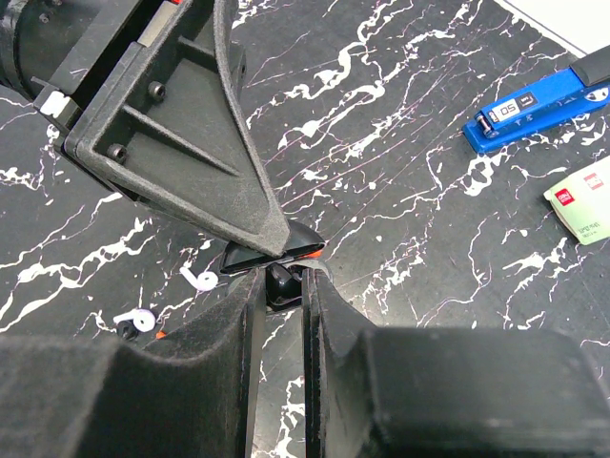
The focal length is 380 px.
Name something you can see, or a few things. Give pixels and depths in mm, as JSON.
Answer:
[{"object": "case", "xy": [307, 240], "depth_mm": 155}, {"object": "white card", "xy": [582, 199], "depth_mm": 293}, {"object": "blue gadget", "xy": [543, 101], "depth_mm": 311}]

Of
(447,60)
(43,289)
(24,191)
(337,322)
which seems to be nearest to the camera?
(337,322)

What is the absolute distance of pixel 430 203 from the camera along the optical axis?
329 millimetres

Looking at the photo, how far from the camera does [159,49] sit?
14.0cm

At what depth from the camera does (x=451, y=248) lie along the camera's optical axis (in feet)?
1.038

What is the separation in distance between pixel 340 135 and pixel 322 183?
0.053 m

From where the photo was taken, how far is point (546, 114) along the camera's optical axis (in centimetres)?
34.4

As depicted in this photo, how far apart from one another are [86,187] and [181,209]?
245 millimetres

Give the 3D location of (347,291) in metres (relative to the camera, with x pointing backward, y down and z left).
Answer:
(-0.305, 0.048, -0.034)

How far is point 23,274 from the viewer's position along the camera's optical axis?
30.9cm

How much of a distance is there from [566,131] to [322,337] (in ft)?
1.258

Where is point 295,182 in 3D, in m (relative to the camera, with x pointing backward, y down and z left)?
(-0.334, -0.044, 0.009)

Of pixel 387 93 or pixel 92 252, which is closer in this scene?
pixel 92 252

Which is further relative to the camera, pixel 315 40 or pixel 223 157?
pixel 315 40

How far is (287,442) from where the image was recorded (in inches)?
10.73

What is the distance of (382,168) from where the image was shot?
339mm

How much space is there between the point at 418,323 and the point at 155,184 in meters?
0.232

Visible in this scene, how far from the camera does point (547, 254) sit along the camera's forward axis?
0.315 meters
